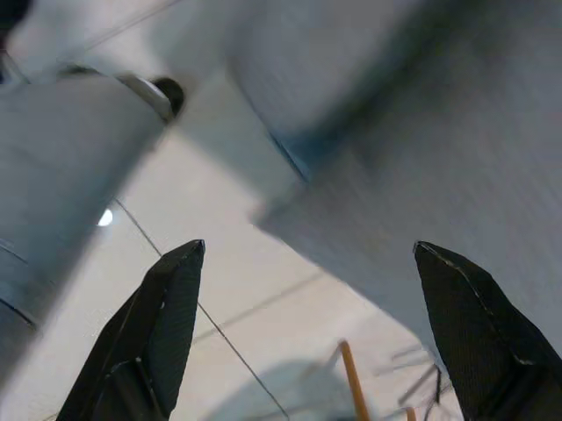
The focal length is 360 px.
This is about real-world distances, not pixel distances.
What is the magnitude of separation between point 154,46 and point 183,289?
1.769 feet

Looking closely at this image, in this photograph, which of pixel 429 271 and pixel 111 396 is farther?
pixel 429 271

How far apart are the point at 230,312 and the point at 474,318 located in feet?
2.344

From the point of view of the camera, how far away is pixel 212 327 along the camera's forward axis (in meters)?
0.759

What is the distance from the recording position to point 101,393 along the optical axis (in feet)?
0.199

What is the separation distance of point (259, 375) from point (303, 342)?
0.435 feet

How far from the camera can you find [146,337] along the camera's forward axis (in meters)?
0.070

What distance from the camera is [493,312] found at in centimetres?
7.5

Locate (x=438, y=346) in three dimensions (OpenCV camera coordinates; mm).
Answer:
(42, 38, 97)

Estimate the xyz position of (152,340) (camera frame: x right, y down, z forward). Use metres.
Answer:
(-0.026, 0.026, 0.071)

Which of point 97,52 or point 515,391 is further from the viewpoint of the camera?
point 97,52

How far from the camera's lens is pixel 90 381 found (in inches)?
2.48

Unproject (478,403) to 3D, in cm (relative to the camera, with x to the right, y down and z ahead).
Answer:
(4.2, 4.2, 7.8)

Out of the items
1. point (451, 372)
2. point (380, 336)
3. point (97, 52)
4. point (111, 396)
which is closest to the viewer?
point (111, 396)

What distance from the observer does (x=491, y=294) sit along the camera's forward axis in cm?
8.0

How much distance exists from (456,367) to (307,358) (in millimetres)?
813

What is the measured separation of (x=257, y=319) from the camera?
2.520ft

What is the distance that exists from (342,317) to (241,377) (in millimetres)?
269

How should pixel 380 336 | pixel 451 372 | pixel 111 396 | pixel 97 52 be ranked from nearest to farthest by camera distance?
1. pixel 111 396
2. pixel 451 372
3. pixel 97 52
4. pixel 380 336

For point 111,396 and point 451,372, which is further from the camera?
point 451,372

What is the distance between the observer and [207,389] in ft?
2.639

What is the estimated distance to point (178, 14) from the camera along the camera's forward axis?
0.520 metres
